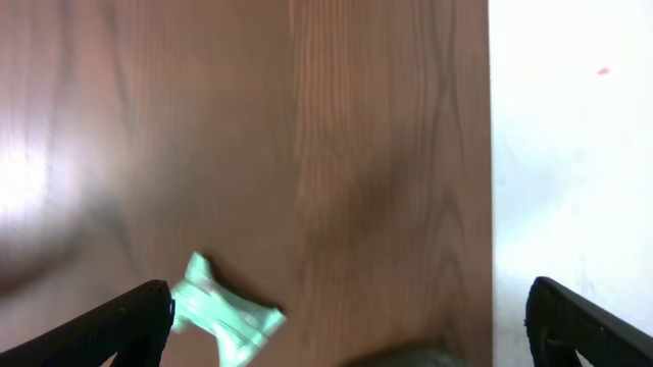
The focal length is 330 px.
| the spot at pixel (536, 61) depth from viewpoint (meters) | 0.493 |
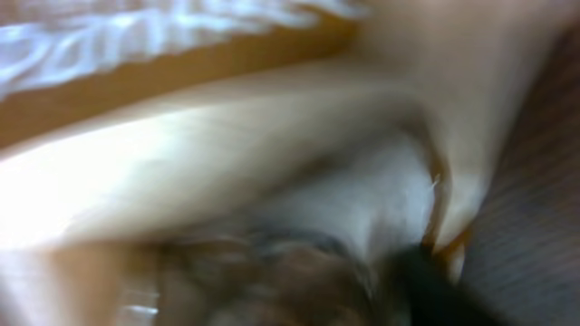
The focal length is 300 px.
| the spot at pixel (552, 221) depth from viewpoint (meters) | 0.086 |
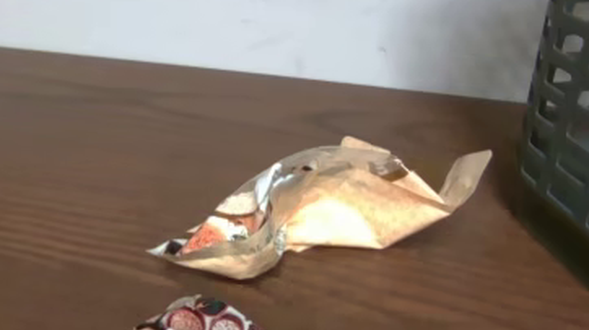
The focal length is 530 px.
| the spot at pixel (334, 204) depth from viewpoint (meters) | 0.356 |
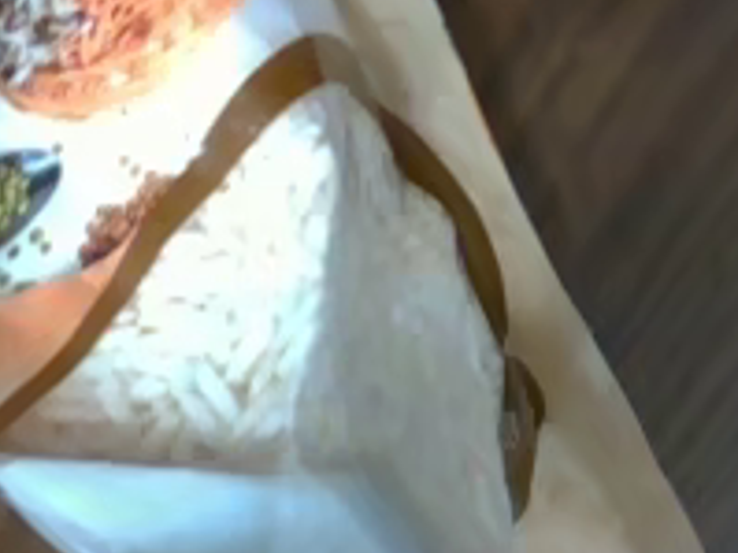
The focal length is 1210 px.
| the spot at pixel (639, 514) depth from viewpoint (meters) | 0.195 |
